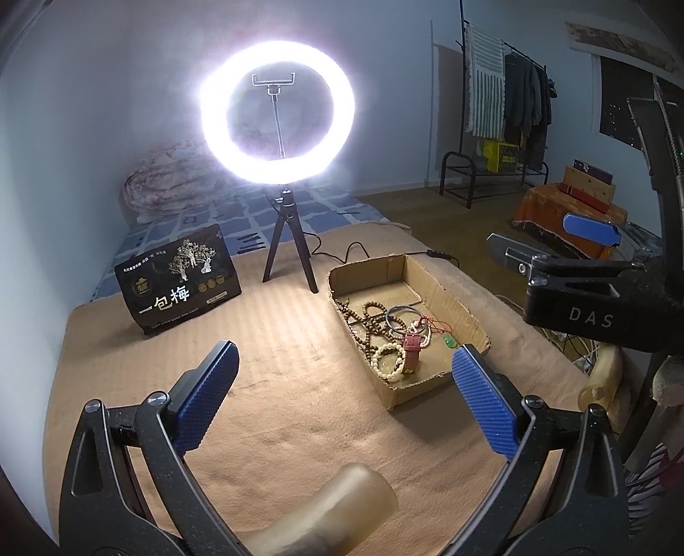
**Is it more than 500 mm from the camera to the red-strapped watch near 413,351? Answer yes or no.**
No.

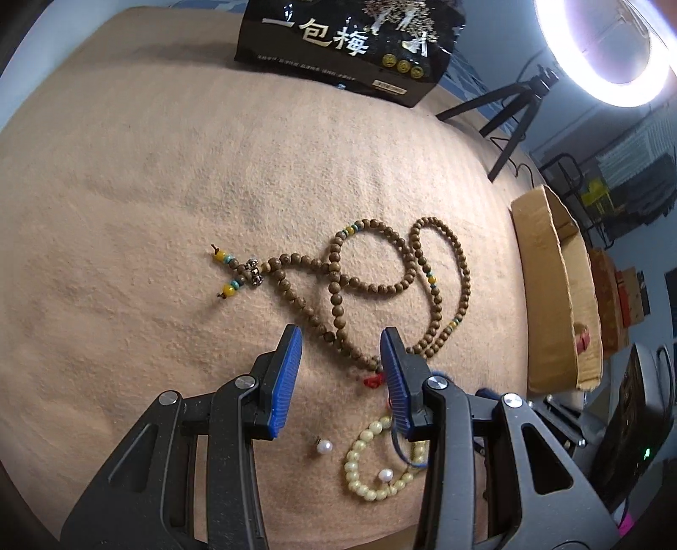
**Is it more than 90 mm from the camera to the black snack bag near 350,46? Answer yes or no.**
Yes.

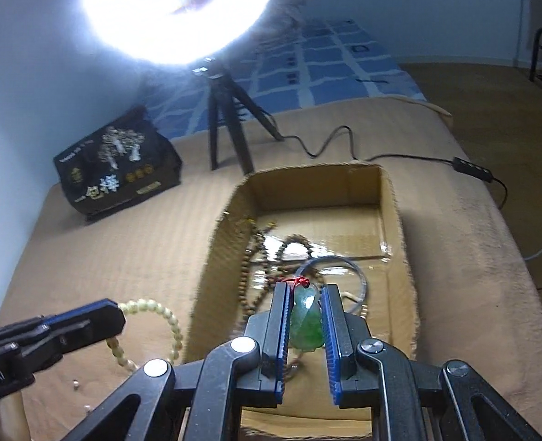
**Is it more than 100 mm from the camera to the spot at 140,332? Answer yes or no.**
Yes.

